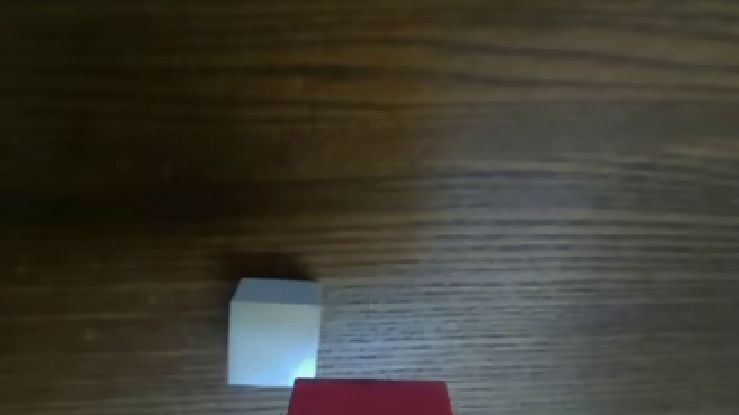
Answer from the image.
**What's the depth to the white cube located at (274,333)? Round it. Reply in plain English.**
Its depth is about 0.17 m.

**What's the distance from my viewpoint to the spot at (356,225)? Round it. Reply in plain English.**
Close to 0.19 m.

**How far into the scene is the spot at (676,49), counting from the camera? Round it. Reply in plain English.**
Maybe 0.19 m.

**So how far away from us is the spot at (207,112) in this picture? Round it. Reply in plain English.**
That's 0.18 m.

**Give me the direct distance from the white cube located at (274,333) to the spot at (356,225). Round it. Reply in plain English.**
Straight line: 0.04 m.

**what is distance of the spot at (738,81) to the camera
Round it. Reply in plain English.**
Depth: 0.20 m.

**What's the depth of the spot at (718,202) in this frame? Round it. Reply in plain English.**
0.20 m from the camera.

**Is distance camera to the spot at (516,333) smaller than 0.09 m?**
no

